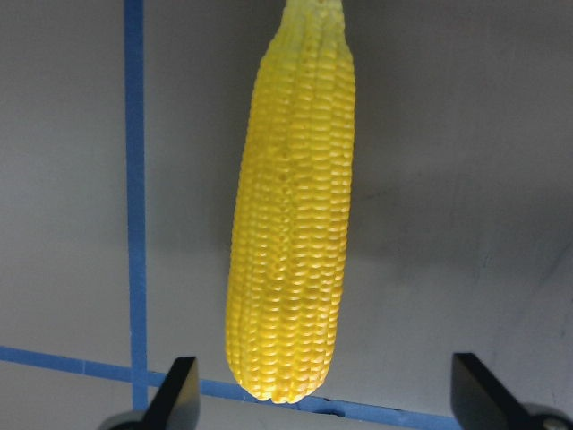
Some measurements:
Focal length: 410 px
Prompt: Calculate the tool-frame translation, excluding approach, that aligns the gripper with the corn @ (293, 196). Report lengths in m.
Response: left by 0.011 m and up by 0.065 m

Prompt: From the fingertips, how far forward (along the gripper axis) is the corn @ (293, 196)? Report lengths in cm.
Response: 0.5 cm

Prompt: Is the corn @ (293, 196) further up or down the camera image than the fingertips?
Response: up

